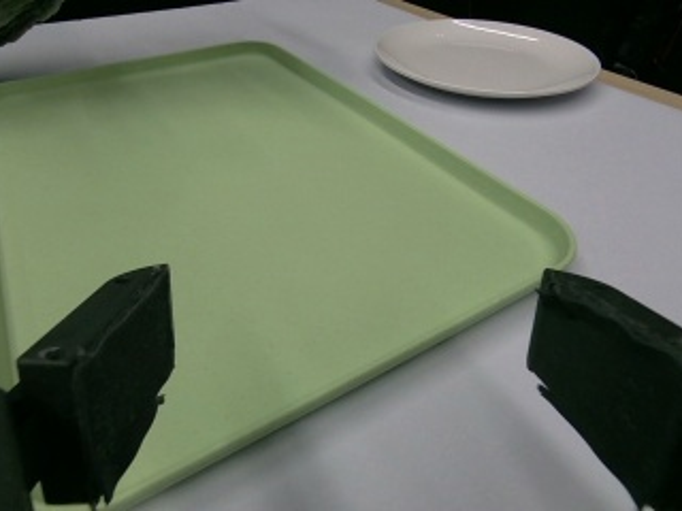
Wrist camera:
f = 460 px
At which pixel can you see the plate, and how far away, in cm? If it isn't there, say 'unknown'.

x=491, y=56, 47 centimeters

